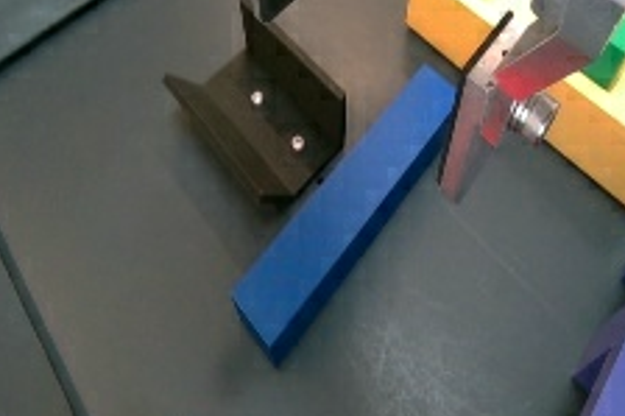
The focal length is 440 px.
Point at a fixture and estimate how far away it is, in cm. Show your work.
Position in the image: (260, 121)
Opposite edges: (221, 68), (322, 169)
Span in the image = sqrt((322 - 221)^2 + (169 - 68)^2) = 143 px
Physical span ≈ 11.9 cm
Depth = focal length * physical span / span in the image = 440 * 11.9 / 143 = 36.6 cm
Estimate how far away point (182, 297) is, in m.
0.303
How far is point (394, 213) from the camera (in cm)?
33.1
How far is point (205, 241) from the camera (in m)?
0.321
